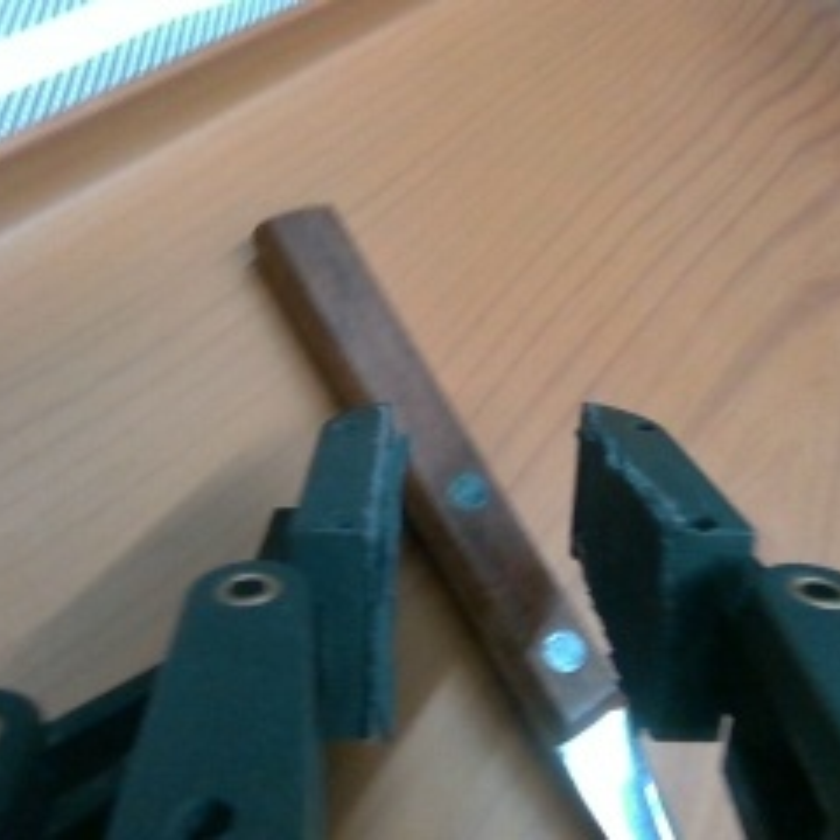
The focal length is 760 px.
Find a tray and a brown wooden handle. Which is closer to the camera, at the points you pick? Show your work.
Tray: at (722, 218), depth ≈ 20.0 cm
Brown wooden handle: at (558, 673), depth ≈ 11.4 cm
Depths: 11.4 < 20.0
Answer: brown wooden handle
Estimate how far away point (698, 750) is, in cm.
11.5
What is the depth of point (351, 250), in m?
0.14
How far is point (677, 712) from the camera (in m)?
0.08
